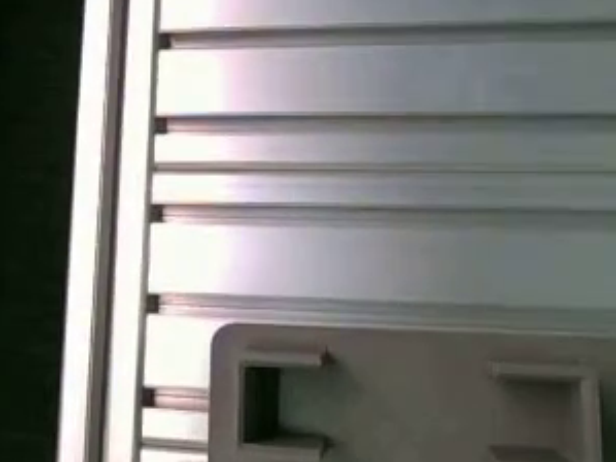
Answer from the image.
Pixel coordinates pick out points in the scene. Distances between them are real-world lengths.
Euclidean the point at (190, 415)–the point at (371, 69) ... 16.2 centimetres
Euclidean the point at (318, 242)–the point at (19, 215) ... 85.0 centimetres
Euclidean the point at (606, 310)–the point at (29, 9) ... 98.4 centimetres
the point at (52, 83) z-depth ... 110.4 centimetres
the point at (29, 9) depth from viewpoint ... 111.2 centimetres
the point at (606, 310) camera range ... 35.0 centimetres
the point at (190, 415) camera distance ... 33.7 centimetres
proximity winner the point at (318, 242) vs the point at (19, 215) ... the point at (318, 242)
